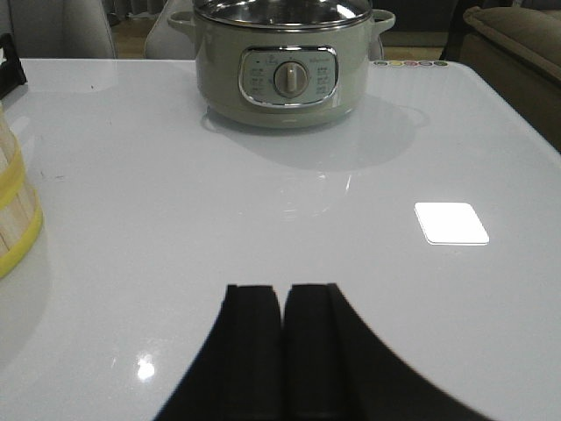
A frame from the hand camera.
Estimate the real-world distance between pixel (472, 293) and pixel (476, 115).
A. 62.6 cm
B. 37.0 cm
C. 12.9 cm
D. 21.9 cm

B

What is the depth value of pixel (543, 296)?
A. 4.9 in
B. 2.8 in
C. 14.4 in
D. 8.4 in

C

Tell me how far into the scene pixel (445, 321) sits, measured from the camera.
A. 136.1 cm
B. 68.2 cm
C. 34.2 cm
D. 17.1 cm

C

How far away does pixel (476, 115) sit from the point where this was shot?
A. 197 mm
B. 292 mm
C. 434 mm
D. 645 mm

D

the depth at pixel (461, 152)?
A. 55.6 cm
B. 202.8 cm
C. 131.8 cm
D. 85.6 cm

A

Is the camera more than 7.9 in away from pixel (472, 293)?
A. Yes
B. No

A

